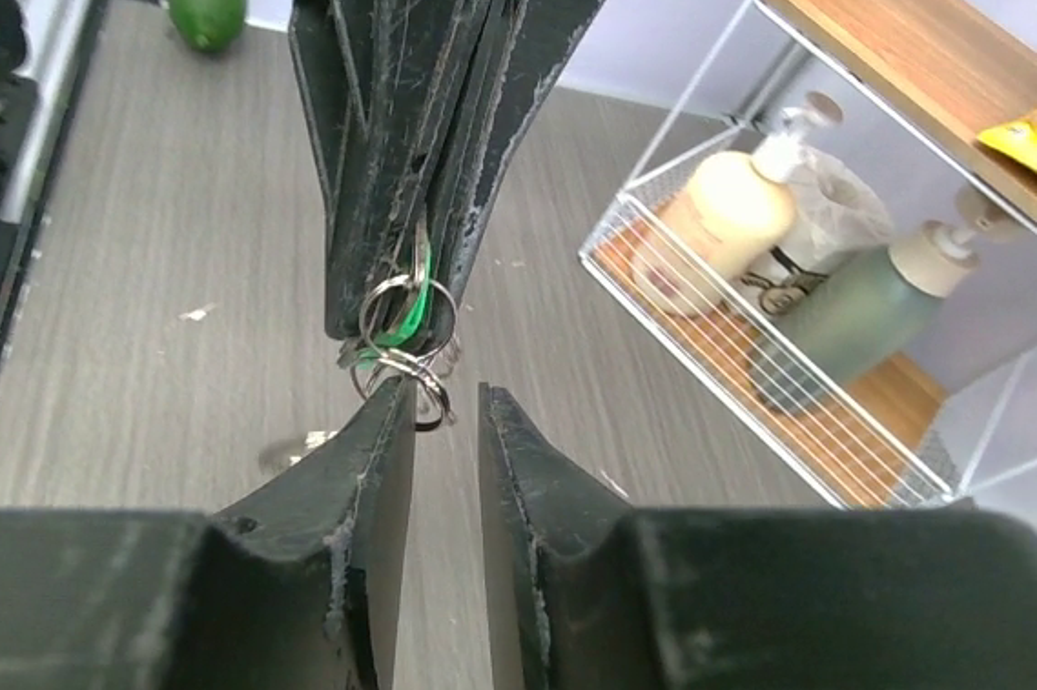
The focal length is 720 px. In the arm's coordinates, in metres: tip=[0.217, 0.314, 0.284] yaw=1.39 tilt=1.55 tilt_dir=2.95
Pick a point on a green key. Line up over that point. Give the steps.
Green key: pixel (401, 332)
Where the gripper would land: (274, 671)
Error right in the image ≈ -0.014 m, after correcting for the viewing angle (in raw pixels, the point is right of the landing spot)
Error up in the image ≈ 0.001 m
Image right, in the arm's axes = (cos(yaw), sin(yaw)) = (cos(1.39), sin(1.39)) = (0.180, 0.984)
Image up, in the arm's axes = (-sin(yaw), cos(yaw)) = (-0.984, 0.180)
Move = error right × image right + error up × image up = -0.014 × (0.180, 0.984) + 0.001 × (-0.984, 0.180) = (-0.004, -0.014) m
Target = tip + move = (0.217, 0.314) + (-0.004, -0.014) = (0.213, 0.300) m
Length of the move = √((-0.004)² + (-0.014)²) = 0.015 m
Lined up before the move (within 0.02 m)? 0.015 < 0.02, so yes
